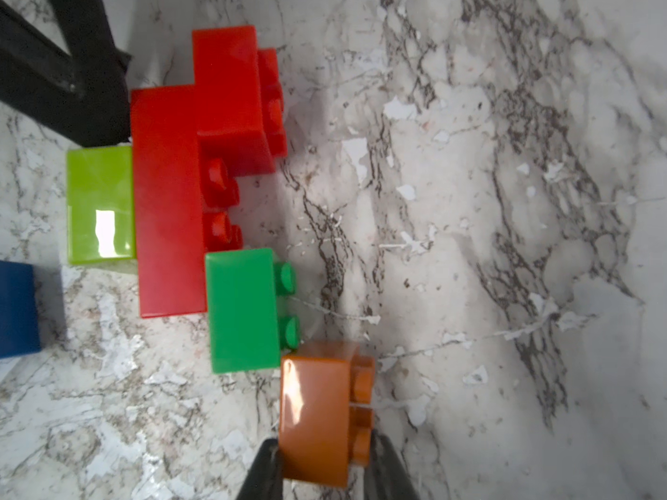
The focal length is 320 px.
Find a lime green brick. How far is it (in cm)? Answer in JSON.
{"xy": [101, 180], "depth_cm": 9.1}
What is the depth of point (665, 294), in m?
0.122
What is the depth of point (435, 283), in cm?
12.2
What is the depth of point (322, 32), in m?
0.129
